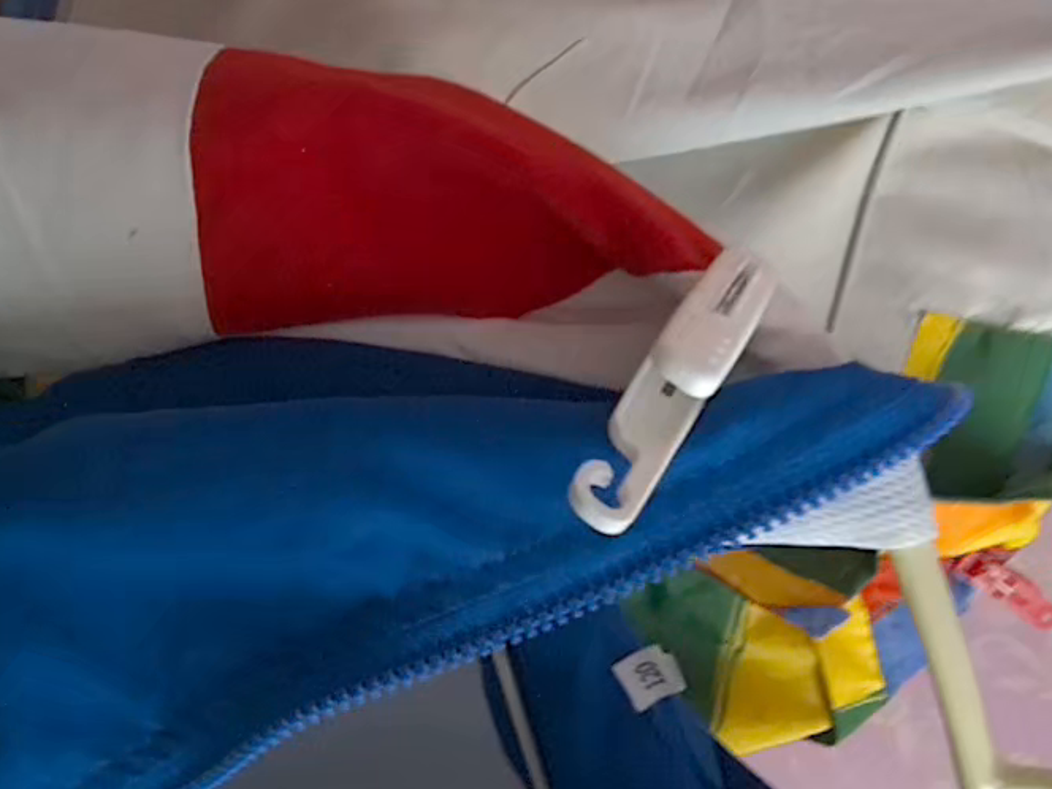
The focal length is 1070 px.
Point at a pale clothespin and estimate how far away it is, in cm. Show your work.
Location: (682, 384)
Edge pixels: (585, 523), (753, 261)
Span in the image = √((753 − 585)² + (523 − 261)²) = 311 px
Physical span ≈ 6.1 cm
Distance = focal length × physical span ÷ span in the image = 1070 × 6.1 ÷ 311 = 21.0 cm
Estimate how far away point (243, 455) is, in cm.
21.4
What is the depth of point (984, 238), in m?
0.447
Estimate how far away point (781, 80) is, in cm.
41.8
